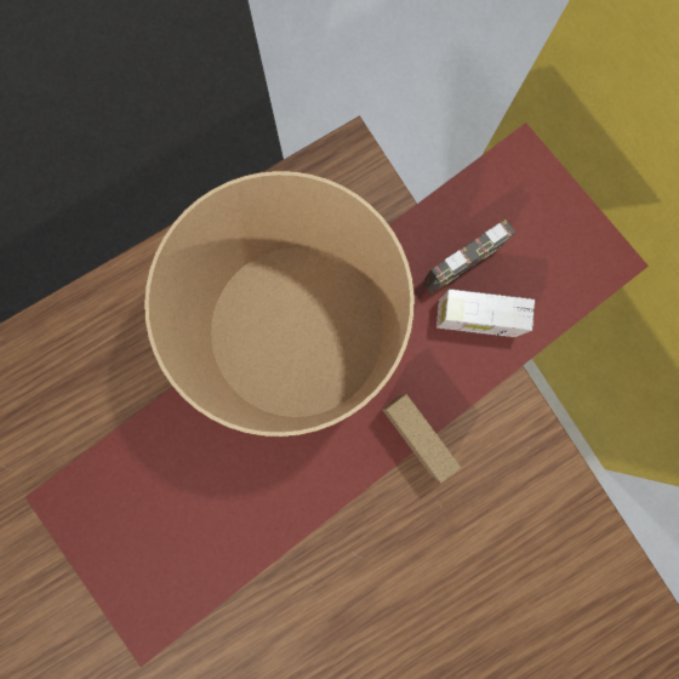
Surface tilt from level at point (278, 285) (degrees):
0
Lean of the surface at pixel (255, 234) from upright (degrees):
4
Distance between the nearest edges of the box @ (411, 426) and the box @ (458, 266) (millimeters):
116
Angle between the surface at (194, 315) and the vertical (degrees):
4
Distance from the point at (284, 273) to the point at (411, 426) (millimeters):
216
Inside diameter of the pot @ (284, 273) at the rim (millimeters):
203
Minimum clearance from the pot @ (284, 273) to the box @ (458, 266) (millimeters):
48
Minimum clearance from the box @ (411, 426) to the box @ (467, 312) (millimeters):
83
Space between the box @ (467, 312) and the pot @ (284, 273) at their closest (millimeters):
51
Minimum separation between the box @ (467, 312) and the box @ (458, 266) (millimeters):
10
